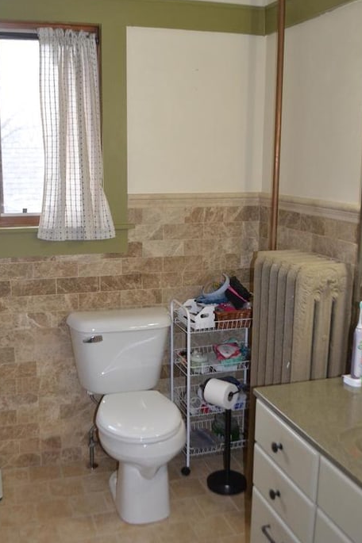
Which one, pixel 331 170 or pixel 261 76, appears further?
pixel 261 76

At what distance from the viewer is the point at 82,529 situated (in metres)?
2.54

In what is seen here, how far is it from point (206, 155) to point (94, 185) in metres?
0.59

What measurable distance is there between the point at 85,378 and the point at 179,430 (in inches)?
21.7

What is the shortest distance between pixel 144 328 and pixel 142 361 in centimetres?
16

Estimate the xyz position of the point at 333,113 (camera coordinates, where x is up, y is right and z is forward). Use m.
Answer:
(0.63, 0.61, 2.47)

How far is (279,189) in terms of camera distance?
9.54 ft

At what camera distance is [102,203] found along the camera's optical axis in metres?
2.82

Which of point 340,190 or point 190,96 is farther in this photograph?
point 190,96

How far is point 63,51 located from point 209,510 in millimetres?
2119

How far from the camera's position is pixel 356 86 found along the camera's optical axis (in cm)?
232

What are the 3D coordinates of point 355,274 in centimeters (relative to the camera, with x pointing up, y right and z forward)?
(-1, 65, 230)

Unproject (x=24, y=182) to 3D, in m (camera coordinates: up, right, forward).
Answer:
(0.41, -0.73, 2.84)

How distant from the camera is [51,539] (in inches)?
97.6

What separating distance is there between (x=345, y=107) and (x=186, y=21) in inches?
37.0

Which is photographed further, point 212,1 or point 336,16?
point 212,1

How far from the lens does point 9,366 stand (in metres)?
2.89

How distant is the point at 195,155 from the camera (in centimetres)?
300

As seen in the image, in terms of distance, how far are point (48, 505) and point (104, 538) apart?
1.16 ft

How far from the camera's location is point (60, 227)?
2757mm

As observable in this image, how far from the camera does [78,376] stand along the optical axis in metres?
2.90
